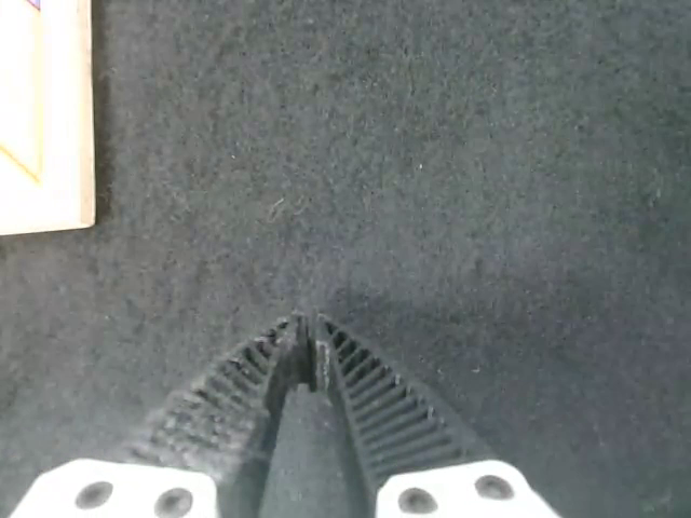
Point (66, 117) is how far from the camera (centimetres)? Tell me briefly.
About 14.3cm from the camera.
Point (522, 317) is how far from the camera (centimetres)? Tell me briefly.
About 13.7cm from the camera.
Point (623, 72) is how far from the camera (centimetres)? Tell me briefly.
About 13.5cm from the camera.
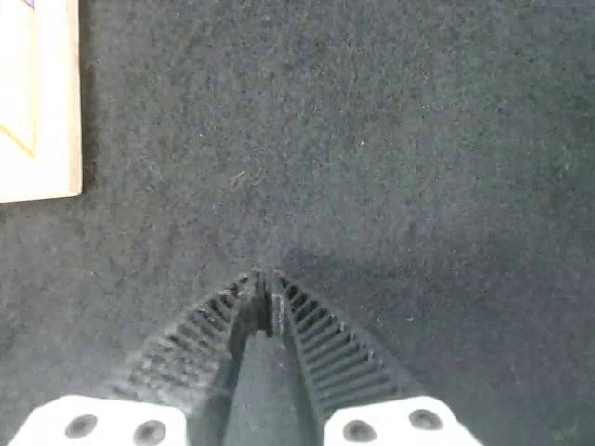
Point (34, 261) is how far from the camera (centimetres)? Tell me briefly.
About 14.1cm from the camera.
Point (159, 156) is how far from the camera (centimetres)? Tell me briefly.
About 14.0cm from the camera.
Point (198, 125) is how far from the camera (centimetres)? Tell me briefly.
About 14.0cm from the camera.
